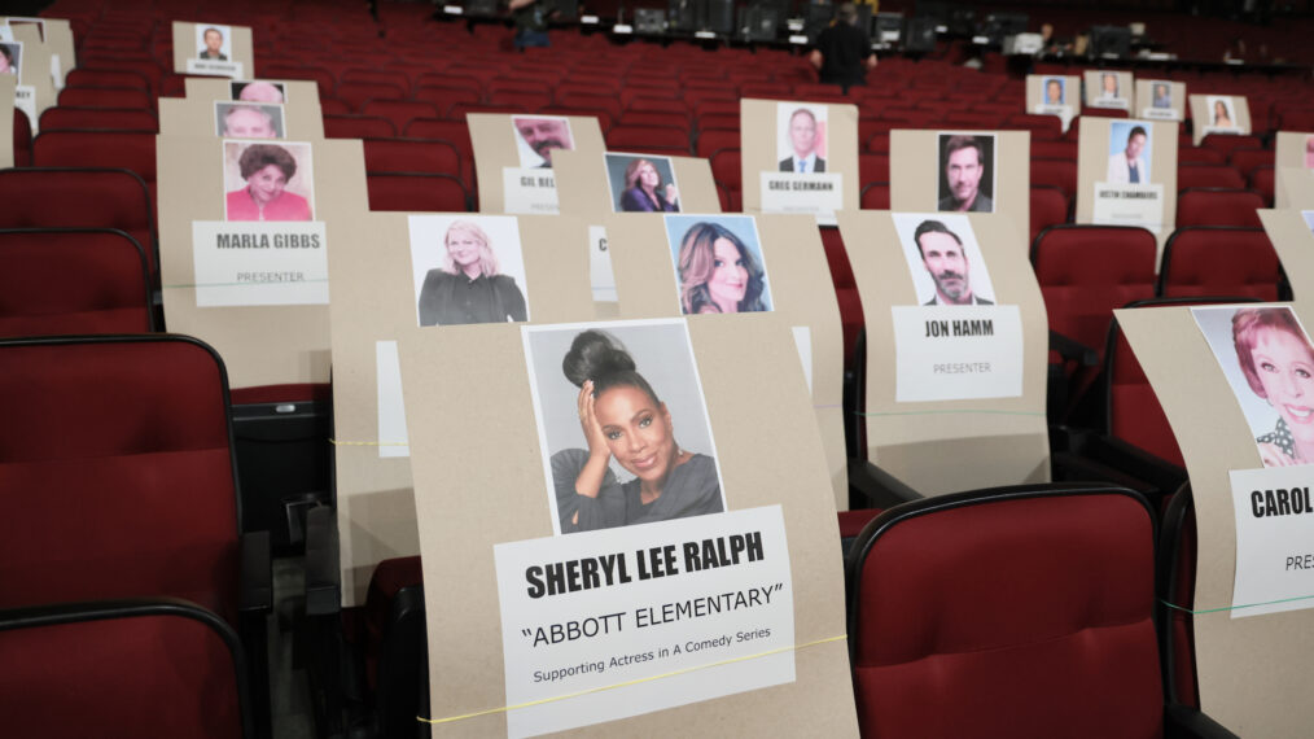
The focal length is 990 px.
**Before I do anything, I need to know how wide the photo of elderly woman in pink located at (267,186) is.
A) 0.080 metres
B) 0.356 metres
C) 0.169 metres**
C

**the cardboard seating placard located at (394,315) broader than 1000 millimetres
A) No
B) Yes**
A

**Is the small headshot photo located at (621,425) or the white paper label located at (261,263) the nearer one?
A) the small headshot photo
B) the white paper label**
A

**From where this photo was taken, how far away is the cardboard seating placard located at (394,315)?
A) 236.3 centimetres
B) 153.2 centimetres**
B

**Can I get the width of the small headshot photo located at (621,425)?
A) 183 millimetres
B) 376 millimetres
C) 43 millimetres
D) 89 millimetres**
A

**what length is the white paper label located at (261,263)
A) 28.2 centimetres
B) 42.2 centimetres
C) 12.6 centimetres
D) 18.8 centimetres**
A

